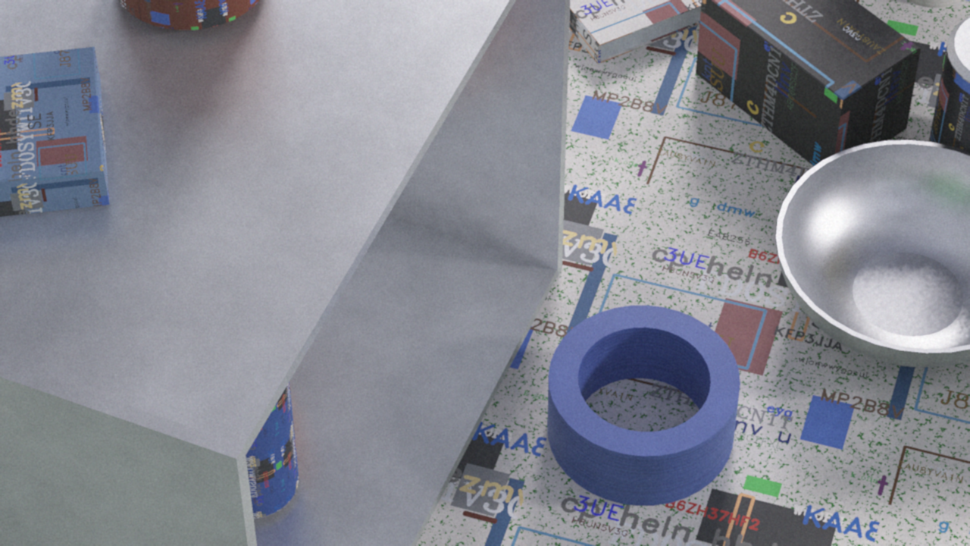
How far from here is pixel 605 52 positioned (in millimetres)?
1693

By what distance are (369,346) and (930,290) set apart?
34.5 centimetres

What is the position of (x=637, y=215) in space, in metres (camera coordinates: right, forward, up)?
(0.096, 1.607, 0.036)

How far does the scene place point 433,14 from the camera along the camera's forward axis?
128.9 cm

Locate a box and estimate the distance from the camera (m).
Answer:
(809, 70), 1.586 m

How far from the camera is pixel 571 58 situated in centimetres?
169.8

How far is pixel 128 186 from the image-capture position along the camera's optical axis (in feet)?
3.981

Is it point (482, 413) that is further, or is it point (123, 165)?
point (482, 413)

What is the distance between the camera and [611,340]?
148.9cm

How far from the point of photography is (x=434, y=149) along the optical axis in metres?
1.532

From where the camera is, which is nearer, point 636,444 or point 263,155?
point 263,155

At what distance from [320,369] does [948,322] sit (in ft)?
1.245

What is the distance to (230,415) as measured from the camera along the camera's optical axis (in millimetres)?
1125

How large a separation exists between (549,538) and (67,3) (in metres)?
0.409

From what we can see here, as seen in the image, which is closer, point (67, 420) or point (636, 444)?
point (67, 420)

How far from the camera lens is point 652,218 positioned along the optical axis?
160.5 centimetres

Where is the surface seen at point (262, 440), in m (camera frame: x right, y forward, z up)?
(-0.121, 1.392, -0.091)

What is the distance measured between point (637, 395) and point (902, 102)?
276 mm
